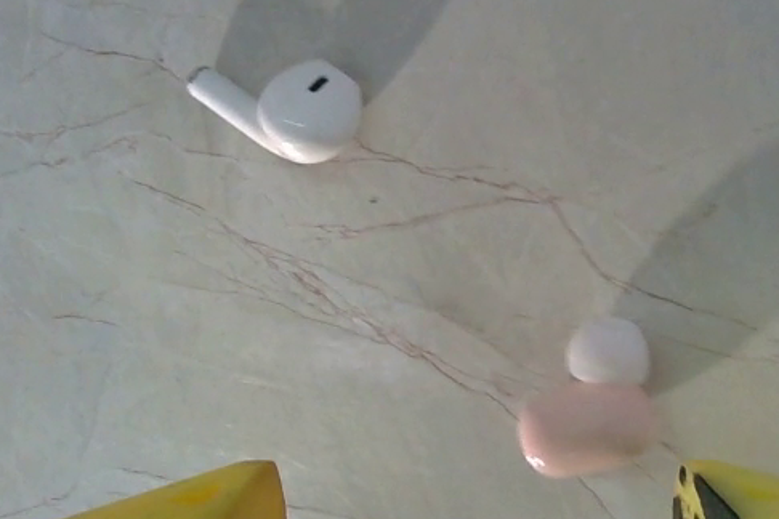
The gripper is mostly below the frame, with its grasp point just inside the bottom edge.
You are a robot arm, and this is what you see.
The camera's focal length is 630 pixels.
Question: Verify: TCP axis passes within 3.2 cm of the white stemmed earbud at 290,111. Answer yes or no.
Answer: No.

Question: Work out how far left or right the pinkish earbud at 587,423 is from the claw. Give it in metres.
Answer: 0.019 m right.

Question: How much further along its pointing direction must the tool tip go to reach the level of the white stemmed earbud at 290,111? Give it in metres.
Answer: 0.030 m.

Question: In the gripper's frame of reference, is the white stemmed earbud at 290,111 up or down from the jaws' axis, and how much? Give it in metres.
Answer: 0.050 m up.

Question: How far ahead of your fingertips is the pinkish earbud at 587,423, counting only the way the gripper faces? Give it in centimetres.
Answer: 1.7 cm.

